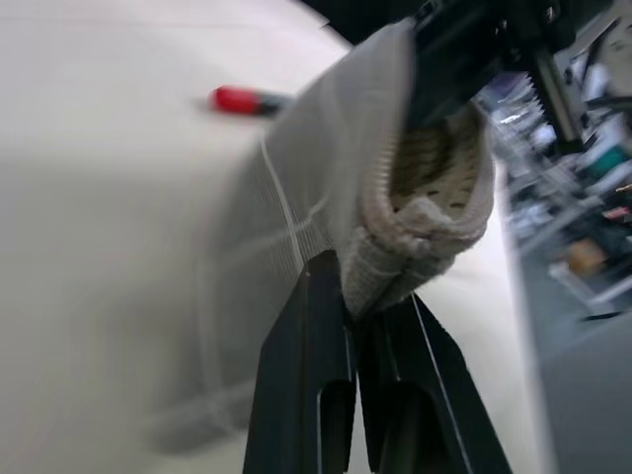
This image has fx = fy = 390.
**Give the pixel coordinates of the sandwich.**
sandwich not visible

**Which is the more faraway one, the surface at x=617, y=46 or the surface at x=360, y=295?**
the surface at x=617, y=46

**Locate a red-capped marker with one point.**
x=245, y=100

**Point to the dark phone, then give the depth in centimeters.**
not found

